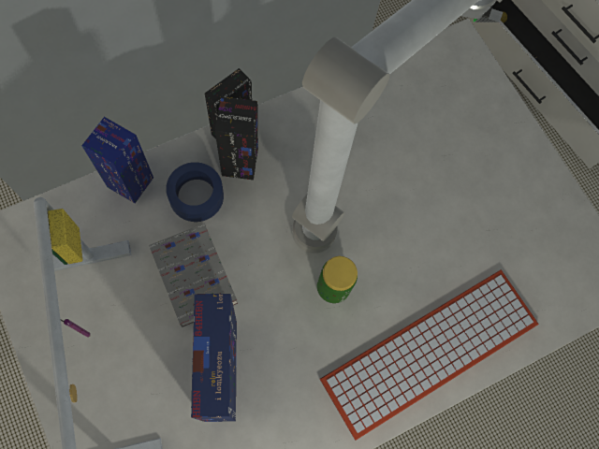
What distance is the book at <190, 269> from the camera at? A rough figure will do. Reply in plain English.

Roughly 1.3 meters from the viewpoint.

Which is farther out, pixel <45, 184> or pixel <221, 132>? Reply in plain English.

The more distant is pixel <45, 184>.

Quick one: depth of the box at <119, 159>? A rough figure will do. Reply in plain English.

Roughly 1.2 meters.

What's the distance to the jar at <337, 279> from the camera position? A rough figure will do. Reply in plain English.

It's about 1.2 meters away.

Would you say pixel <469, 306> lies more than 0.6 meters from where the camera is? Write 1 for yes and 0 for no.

1

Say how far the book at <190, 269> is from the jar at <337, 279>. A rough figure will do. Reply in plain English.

0.3 meters

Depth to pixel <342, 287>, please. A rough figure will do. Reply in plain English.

The camera is 1.2 meters from pixel <342, 287>.

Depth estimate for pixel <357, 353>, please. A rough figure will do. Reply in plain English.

It's about 1.3 meters away.

